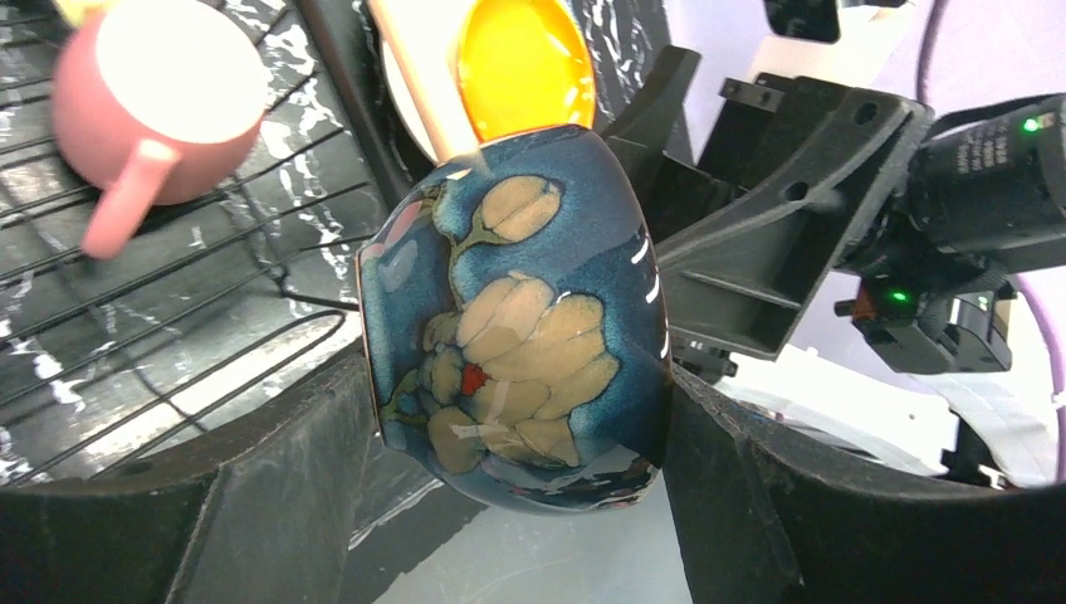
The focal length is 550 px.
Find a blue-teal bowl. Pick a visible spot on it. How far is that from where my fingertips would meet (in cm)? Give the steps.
Where the fingertips would meet: pixel (514, 372), depth ≈ 14.9 cm
Blue-teal bowl: pixel (516, 339), depth ≈ 11.8 cm
Ahead = object depth - fingertip depth = 11.8 - 14.9 = -3.1 cm
Right of the fingertips ≈ 0.1 cm
Down from the fingertips ≈ -1.1 cm
Distance = √(ahead² + right² + down²) = √((-3.1)² + 0.1² + (-1.1)²) = 3.3 cm
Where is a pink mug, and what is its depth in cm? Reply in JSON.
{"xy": [161, 74], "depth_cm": 20.8}
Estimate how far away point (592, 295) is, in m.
0.12
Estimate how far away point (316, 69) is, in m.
0.38
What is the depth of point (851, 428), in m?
0.45
